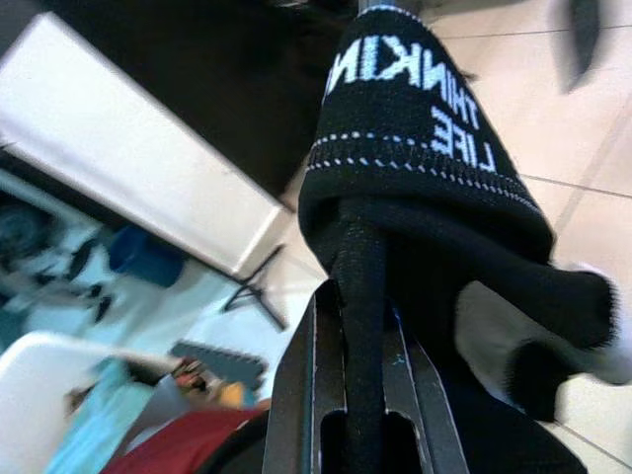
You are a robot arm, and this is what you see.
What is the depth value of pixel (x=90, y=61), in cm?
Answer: Around 101.4cm.
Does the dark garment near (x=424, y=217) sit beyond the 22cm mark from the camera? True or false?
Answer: False.
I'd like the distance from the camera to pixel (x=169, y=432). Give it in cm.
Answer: Depth: 45.2cm.
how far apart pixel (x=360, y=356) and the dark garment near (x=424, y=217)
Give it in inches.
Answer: Just about 1.3in.
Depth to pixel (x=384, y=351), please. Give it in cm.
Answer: 7.6cm.
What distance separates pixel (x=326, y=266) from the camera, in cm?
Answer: Roughly 10.5cm.
